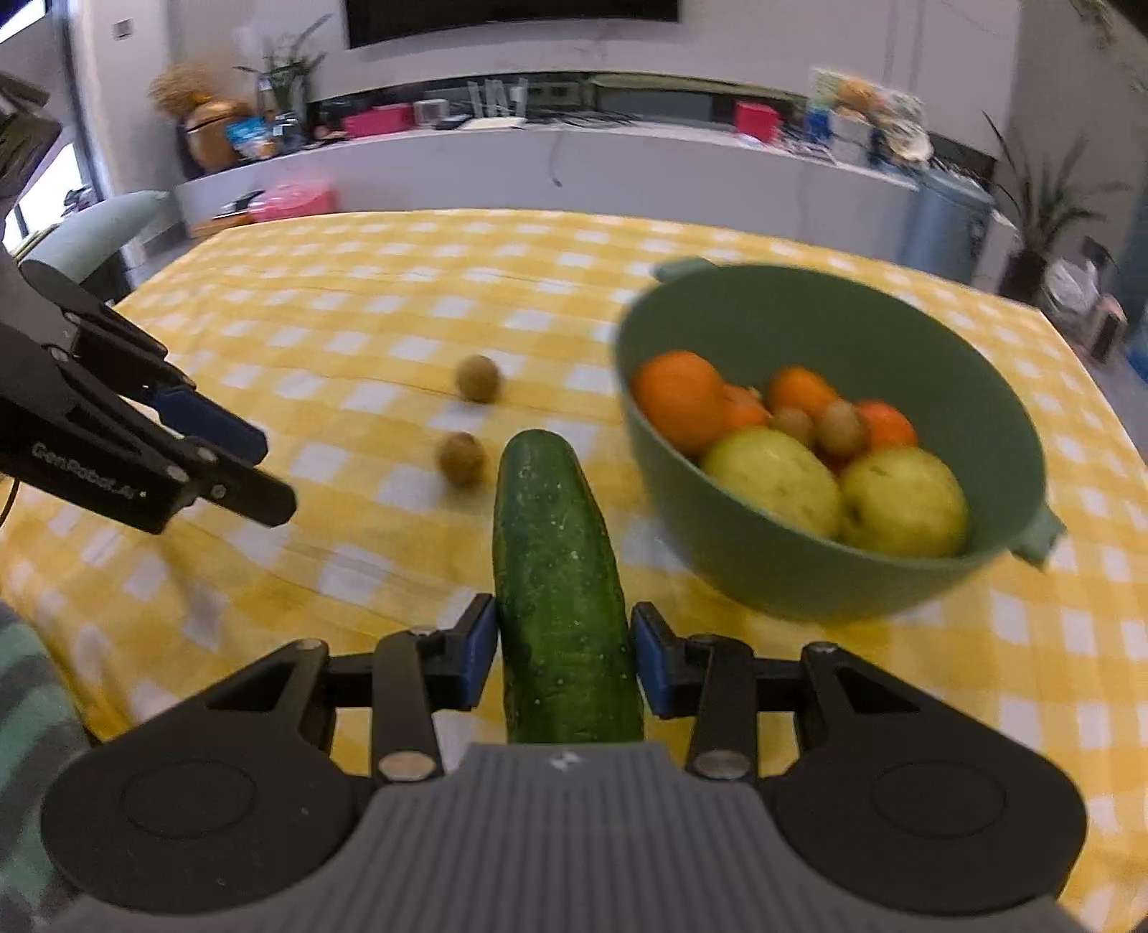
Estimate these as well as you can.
the small brown fruit seen at 460,455 real width	2.3 cm.
depth to the small brown fruit seen at 460,455	25.5 cm.
proximity winner the green cucumber vs the green bowl	The green cucumber.
